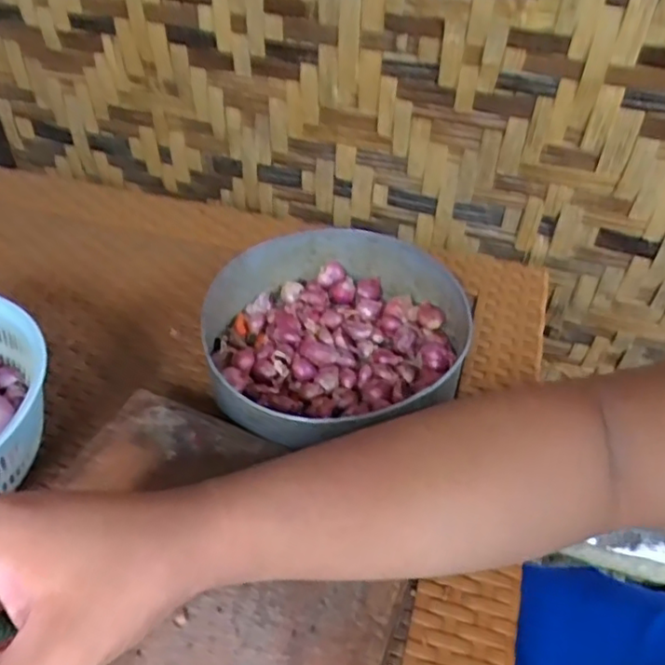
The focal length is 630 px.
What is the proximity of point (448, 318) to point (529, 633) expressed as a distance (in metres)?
0.242

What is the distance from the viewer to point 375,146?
2.394 feet

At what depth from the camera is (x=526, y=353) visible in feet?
1.706

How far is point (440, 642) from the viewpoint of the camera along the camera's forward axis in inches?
14.18

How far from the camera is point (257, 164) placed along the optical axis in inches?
31.02

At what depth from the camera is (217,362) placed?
0.484m

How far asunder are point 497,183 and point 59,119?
584 mm

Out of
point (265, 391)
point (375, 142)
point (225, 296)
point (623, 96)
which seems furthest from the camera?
point (375, 142)

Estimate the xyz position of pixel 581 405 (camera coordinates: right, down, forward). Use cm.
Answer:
(14.7, 4.3, 37.5)

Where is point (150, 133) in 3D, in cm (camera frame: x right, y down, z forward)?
(-23.6, -25.8, 82.3)

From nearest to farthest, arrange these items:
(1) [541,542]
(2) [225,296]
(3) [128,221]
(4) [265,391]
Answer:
(1) [541,542] → (4) [265,391] → (2) [225,296] → (3) [128,221]

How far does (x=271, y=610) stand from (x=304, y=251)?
0.975 ft

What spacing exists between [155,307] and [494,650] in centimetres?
38.4

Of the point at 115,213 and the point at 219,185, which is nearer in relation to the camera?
the point at 115,213

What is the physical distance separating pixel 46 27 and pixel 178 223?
13.12 inches

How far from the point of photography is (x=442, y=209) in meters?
0.747

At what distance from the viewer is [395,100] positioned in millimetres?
685

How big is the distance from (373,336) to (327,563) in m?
0.240

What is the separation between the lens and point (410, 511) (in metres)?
0.317

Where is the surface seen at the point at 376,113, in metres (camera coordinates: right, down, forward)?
(0.049, -0.243, 0.704)

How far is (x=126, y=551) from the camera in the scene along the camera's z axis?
25.6 centimetres

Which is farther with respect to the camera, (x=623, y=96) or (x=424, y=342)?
(x=623, y=96)

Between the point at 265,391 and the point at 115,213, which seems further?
the point at 115,213
